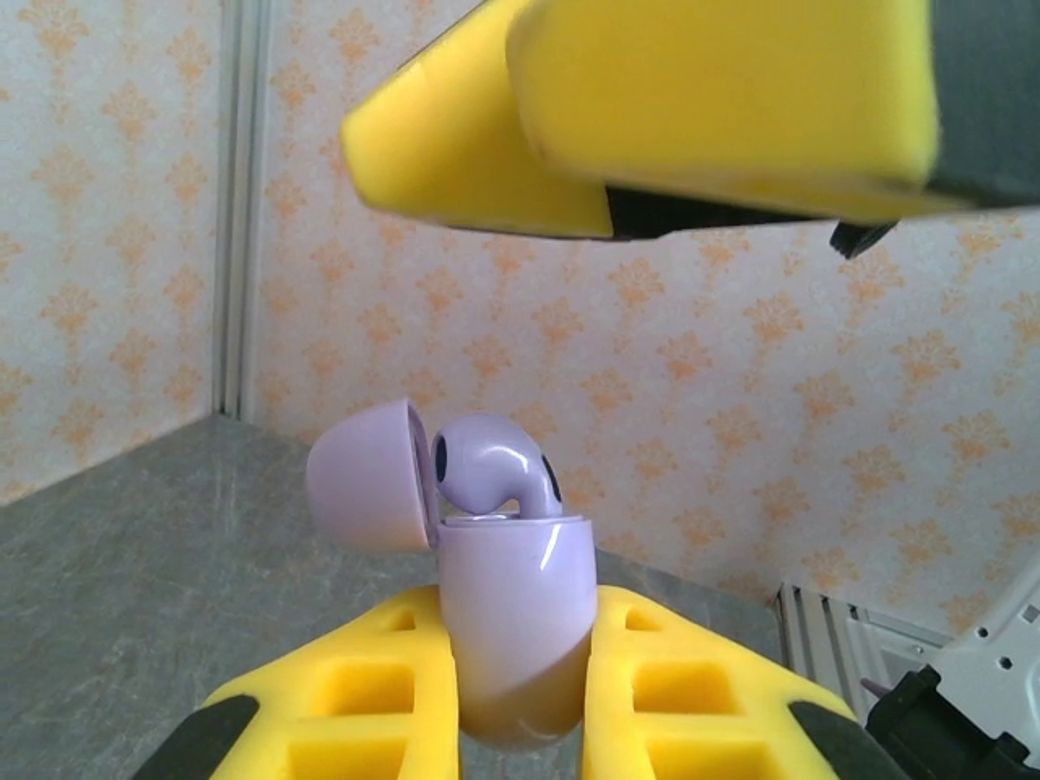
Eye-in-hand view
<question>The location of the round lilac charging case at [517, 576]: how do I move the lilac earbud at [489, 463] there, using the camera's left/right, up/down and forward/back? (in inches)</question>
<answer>Right: 0.1 in; down: 0.5 in; back: 0.3 in.</answer>
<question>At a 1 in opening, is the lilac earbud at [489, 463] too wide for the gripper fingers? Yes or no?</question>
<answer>No.</answer>
